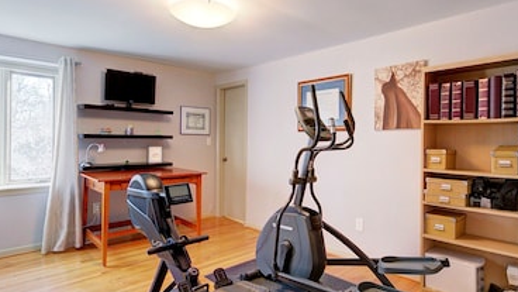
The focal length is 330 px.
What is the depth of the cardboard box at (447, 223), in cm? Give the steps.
Edges: (423, 223), (465, 227)
Actual span ≈ 31.6 cm
Span in the image = √((465 − 423)² + (227 − 223)²) = 42 px
Distance = focal length × actual span / span in the image = 330 × 31.6 / 42 = 248.3 cm
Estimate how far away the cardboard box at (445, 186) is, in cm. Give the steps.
Edges: (425, 184), (470, 187)
Actual span ≈ 32.8 cm
Span in the image = √((470 − 425)² + (187 − 184)²) = 45 px
Distance = focal length × actual span / span in the image = 330 × 32.8 / 45 = 240.5 cm
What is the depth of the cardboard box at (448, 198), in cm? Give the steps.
Edges: (424, 196), (468, 201)
Actual span ≈ 32.4 cm
Span in the image = √((468 − 424)² + (201 − 196)²) = 44 px
Distance = focal length × actual span / span in the image = 330 × 32.4 / 44 = 243.0 cm
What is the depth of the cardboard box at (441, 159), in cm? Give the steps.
Edges: (424, 159), (455, 159)
Actual span ≈ 23.5 cm
Span in the image = 455 − 424 = 31 px
Distance = focal length × actual span / span in the image = 330 × 23.5 / 31 = 250.2 cm
